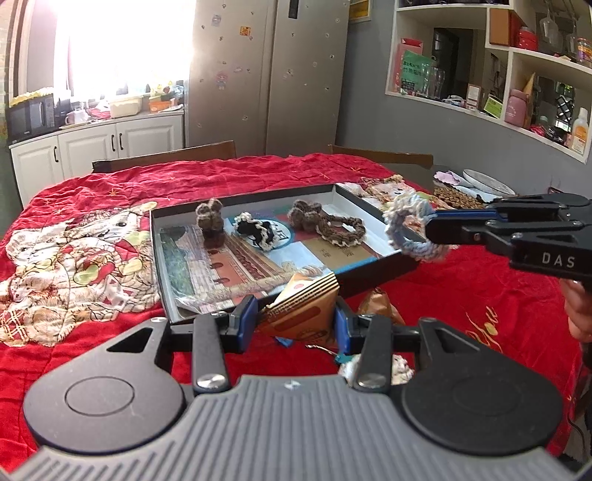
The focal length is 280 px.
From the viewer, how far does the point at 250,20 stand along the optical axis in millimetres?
1107

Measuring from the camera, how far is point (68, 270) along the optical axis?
10.64 inches

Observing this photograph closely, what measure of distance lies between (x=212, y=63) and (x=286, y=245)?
1264 mm

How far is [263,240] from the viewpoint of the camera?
1.073ft

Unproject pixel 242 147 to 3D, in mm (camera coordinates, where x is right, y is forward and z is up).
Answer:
(-286, 1464, 487)

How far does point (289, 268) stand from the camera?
1.059 ft

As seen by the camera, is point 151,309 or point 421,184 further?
point 421,184

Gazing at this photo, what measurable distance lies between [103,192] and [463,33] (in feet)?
9.309

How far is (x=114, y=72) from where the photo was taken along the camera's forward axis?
4.940ft

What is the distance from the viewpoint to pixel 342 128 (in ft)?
5.460

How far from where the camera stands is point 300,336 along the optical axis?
14.3 centimetres

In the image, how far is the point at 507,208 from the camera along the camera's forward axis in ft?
0.520

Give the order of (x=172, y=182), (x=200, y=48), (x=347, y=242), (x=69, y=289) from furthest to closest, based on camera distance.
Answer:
(x=200, y=48) → (x=172, y=182) → (x=347, y=242) → (x=69, y=289)

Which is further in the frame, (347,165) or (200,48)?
(200,48)

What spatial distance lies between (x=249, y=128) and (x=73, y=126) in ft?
3.925

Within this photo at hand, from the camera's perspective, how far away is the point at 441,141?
1.050 m

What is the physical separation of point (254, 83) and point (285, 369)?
1.450m

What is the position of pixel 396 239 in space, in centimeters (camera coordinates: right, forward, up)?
(7.8, 19.8, -0.3)

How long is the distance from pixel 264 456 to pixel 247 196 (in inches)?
15.71

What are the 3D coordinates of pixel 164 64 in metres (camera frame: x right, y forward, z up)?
(-0.987, 1.636, 1.302)

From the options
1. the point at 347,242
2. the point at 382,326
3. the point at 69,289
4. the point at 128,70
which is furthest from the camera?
the point at 128,70

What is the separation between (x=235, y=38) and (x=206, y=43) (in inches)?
6.08

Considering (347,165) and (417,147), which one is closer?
(347,165)
